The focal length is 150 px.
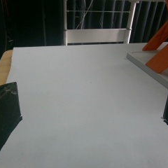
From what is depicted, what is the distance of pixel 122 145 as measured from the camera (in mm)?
155

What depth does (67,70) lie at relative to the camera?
29.2 centimetres

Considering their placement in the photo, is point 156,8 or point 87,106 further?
point 156,8

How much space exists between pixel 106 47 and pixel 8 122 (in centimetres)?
38.1

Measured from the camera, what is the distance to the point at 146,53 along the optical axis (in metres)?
0.360

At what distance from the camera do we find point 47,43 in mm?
1206

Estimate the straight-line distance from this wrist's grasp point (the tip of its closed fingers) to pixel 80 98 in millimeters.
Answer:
107

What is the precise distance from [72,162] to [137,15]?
141.9 centimetres

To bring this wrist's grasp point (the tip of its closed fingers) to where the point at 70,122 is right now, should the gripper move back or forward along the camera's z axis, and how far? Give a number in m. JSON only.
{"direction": "forward", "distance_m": 0.065}

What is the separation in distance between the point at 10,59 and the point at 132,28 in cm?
126.0

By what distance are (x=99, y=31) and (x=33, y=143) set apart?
1.127 metres

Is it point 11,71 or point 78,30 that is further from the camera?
point 78,30

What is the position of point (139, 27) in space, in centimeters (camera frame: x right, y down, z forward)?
(49.4, -50.2, 136.9)

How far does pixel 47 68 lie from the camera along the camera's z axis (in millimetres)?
294

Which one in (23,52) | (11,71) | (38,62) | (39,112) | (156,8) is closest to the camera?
(39,112)

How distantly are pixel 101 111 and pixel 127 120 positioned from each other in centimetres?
3.4

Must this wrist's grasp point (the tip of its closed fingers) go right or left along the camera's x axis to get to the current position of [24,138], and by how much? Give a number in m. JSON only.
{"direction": "left", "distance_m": 0.067}

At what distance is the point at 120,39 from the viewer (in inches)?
47.45

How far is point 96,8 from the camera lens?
1303mm

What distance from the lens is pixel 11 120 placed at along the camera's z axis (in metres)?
0.081

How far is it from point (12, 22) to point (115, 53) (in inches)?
39.98

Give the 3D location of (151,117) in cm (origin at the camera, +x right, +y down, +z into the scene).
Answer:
(8.4, 4.2, 19.2)

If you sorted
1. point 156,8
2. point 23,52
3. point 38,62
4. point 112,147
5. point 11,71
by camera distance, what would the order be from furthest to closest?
point 156,8 > point 23,52 > point 38,62 > point 11,71 > point 112,147

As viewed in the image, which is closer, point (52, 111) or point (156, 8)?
point (52, 111)

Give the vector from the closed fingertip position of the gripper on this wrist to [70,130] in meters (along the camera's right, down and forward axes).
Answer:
(-0.019, 0.044, 0.054)

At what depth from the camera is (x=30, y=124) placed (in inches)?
6.81

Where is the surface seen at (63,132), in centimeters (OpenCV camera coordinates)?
(-2.2, 5.3, 16.5)
